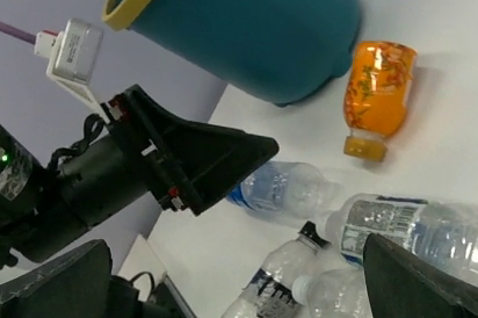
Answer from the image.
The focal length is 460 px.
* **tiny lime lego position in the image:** Not in frame
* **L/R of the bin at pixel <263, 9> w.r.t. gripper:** Right
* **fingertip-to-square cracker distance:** Not in frame
